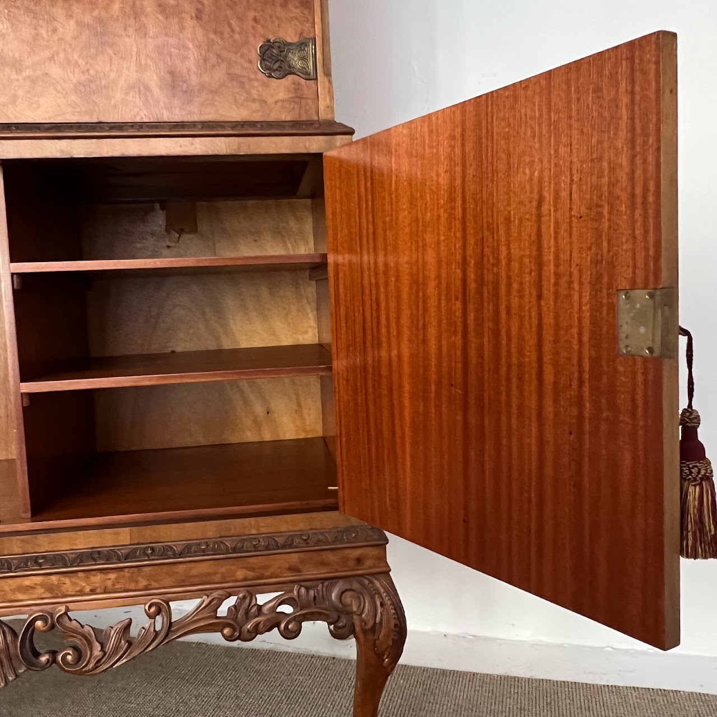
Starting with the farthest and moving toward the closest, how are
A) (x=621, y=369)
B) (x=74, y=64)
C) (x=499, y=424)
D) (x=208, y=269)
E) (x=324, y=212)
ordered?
(x=208, y=269), (x=324, y=212), (x=74, y=64), (x=499, y=424), (x=621, y=369)

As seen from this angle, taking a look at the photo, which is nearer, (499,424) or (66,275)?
(499,424)

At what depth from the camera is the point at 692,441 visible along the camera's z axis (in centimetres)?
82

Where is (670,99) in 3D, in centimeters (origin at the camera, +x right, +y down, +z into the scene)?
(29, -24, 66)

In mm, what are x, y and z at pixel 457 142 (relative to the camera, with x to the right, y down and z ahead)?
(118, -257, 846)

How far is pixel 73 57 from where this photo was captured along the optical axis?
104 cm

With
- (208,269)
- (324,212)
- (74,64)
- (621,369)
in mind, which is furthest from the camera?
(208,269)

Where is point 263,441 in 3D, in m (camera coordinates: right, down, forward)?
(-0.22, 0.19, 1.63)

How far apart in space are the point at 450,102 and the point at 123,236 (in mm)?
825

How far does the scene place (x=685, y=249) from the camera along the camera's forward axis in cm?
158

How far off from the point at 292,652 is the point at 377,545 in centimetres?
91

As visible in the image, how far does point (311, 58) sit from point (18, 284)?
554mm

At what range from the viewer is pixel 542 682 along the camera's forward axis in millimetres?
1737

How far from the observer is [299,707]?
64.1 inches

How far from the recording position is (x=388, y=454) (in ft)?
3.35

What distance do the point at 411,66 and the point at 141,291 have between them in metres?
0.82

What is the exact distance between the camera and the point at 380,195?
96cm

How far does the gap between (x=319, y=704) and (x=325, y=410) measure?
69cm

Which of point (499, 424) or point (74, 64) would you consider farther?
point (74, 64)

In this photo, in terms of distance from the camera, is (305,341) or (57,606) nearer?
(57,606)

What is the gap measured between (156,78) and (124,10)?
0.10 m

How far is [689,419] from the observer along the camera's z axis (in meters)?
0.84

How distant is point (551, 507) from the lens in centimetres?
80
